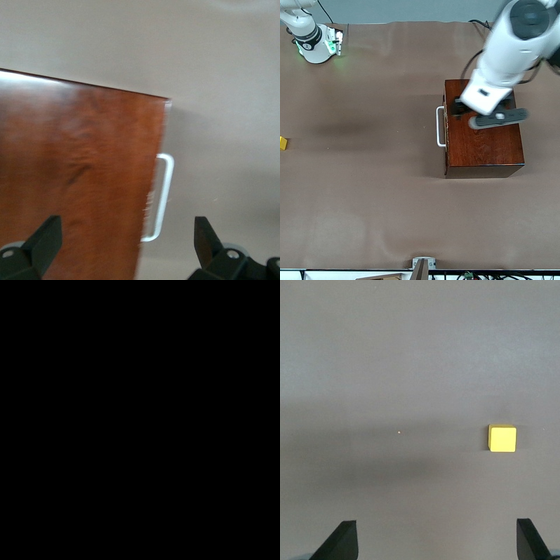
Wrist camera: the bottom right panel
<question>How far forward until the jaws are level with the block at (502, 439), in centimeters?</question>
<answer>38.5cm</answer>
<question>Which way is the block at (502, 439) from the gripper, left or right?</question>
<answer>Right</answer>
